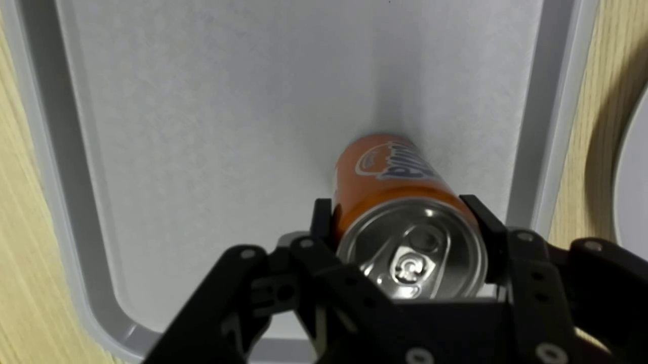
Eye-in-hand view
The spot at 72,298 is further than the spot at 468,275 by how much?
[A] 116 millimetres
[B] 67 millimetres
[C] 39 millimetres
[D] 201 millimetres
A
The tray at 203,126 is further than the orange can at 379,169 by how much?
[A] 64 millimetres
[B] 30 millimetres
A
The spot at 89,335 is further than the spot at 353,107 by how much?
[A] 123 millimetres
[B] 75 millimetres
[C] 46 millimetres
C
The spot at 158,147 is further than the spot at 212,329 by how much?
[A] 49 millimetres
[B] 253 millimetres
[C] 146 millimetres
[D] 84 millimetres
C
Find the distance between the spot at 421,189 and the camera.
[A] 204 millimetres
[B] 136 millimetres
B
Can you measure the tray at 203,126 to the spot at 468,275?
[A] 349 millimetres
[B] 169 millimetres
B
